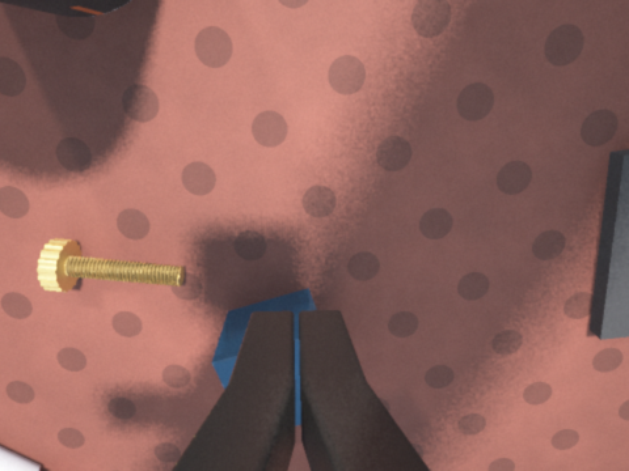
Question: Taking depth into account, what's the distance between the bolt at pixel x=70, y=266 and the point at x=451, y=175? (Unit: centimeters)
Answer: Approximately 14.0 cm

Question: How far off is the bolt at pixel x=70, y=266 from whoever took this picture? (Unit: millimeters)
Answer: Approximately 154 mm

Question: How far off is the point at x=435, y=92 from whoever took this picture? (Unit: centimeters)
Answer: Approximately 14.8 cm

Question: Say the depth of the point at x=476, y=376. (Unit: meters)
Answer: Approximately 0.190 m

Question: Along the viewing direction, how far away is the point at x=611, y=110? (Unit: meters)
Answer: Approximately 0.151 m

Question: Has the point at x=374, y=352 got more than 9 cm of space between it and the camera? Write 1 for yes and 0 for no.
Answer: 1

